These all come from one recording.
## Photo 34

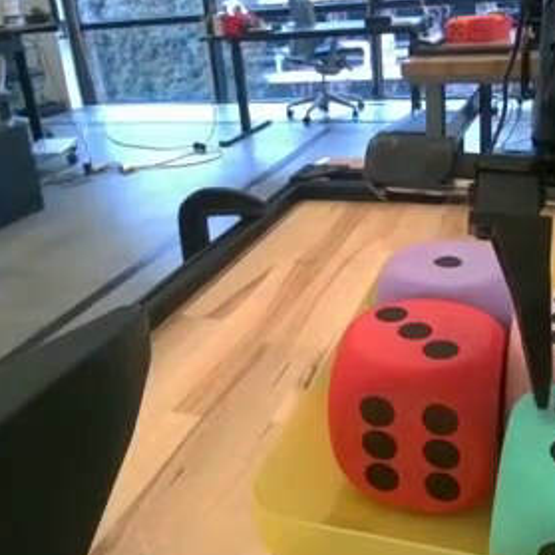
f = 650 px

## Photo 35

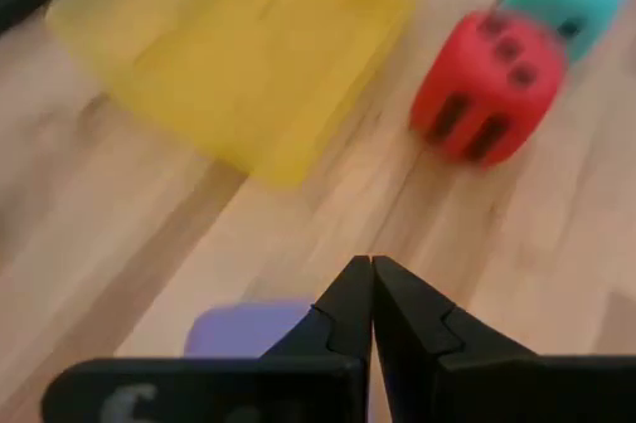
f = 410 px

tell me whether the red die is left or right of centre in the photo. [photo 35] Right.
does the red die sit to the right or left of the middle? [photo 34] Right.
